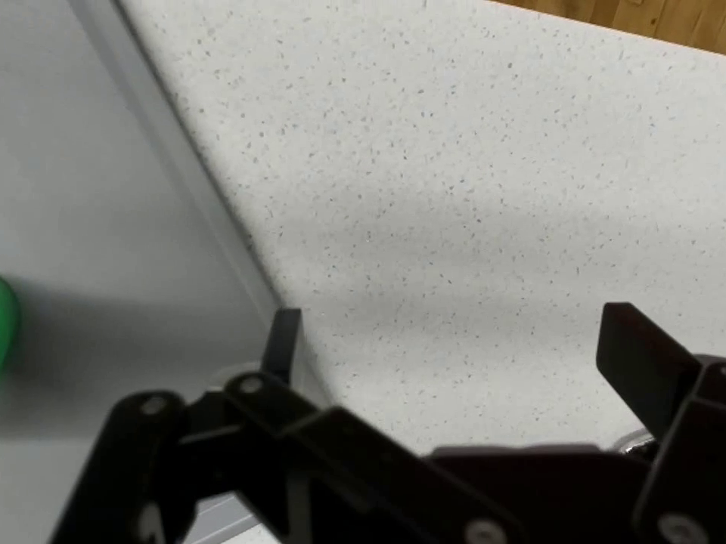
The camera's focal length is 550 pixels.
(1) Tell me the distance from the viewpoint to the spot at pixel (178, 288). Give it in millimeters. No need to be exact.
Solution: 329
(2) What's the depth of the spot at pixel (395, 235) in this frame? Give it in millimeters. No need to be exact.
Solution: 354
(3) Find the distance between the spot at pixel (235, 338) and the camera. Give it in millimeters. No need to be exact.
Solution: 350
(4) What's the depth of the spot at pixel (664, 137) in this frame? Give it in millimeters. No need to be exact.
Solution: 377
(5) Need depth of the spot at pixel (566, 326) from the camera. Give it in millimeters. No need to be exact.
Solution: 416
